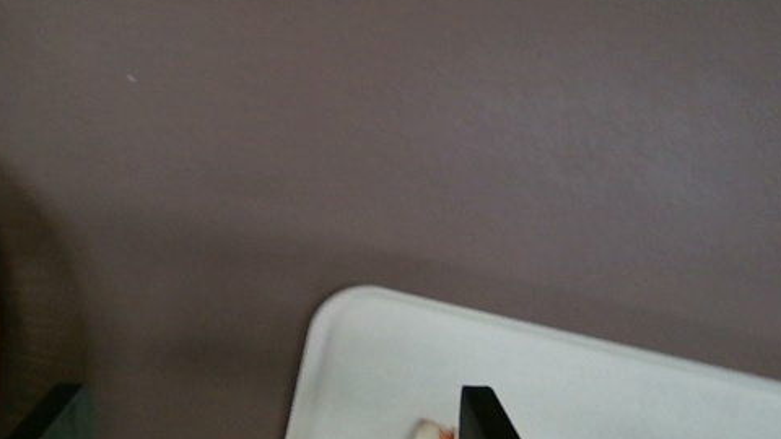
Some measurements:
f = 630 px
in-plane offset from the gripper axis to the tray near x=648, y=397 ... right by 18.7 centimetres, then down by 8.7 centimetres
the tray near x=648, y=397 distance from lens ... 34.0 centimetres
